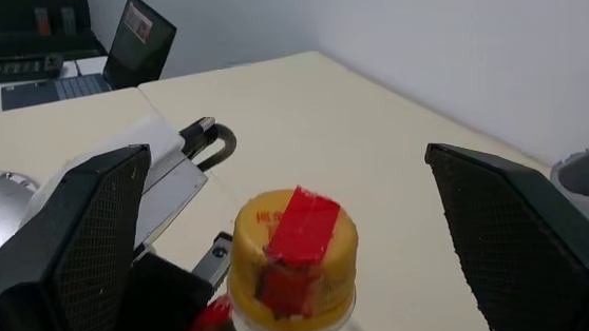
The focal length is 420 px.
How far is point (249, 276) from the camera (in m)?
0.091
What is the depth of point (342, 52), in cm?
82.6
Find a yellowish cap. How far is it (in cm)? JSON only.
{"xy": [291, 274], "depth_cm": 8.6}
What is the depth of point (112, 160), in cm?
8.5
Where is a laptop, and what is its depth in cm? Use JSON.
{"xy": [144, 35], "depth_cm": 90.6}
